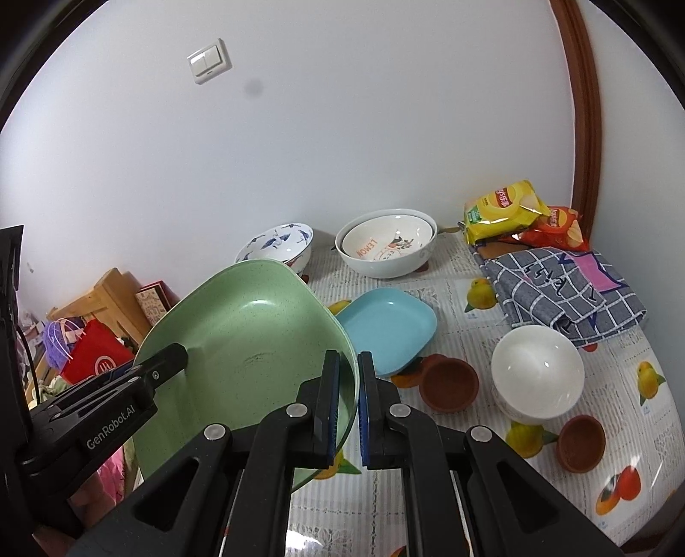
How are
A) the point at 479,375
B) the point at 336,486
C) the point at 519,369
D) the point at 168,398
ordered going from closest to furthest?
1. the point at 168,398
2. the point at 336,486
3. the point at 519,369
4. the point at 479,375

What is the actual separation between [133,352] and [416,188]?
1.244m

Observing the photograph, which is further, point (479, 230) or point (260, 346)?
point (479, 230)

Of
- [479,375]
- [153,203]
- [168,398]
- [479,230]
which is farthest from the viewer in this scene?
[153,203]

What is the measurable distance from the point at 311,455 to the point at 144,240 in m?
0.880

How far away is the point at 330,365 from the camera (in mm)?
102

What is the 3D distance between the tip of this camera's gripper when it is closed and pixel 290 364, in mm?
34

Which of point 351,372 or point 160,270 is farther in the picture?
point 160,270

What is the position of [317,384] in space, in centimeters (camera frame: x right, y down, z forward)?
(-1.2, 3.4, 9.4)

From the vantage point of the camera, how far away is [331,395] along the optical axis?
0.276ft

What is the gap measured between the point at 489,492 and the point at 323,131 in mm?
569

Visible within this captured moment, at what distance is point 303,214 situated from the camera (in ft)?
1.919

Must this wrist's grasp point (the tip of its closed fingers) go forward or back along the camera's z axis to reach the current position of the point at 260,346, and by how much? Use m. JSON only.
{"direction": "forward", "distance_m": 0.019}

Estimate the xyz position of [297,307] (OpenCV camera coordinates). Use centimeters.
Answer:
(-2.9, 0.9, 15.0)

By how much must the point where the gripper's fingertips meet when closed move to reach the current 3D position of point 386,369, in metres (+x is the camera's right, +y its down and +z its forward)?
(0.050, 0.066, 0.212)

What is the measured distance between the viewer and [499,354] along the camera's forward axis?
260mm

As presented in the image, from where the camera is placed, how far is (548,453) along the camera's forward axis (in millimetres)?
192

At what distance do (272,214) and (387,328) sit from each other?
38.9 cm

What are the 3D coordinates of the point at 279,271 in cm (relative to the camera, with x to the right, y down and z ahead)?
(-4.1, -1.3, 15.4)

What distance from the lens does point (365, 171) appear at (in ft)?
1.686

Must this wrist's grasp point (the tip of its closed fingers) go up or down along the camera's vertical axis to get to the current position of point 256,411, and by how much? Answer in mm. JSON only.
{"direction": "down", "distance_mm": 30}

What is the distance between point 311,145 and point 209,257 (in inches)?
16.48

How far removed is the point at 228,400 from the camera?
136mm

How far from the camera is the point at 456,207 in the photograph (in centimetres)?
54.5

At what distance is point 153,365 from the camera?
12.1cm

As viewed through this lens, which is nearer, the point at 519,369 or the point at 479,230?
the point at 519,369

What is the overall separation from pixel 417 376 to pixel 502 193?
387mm
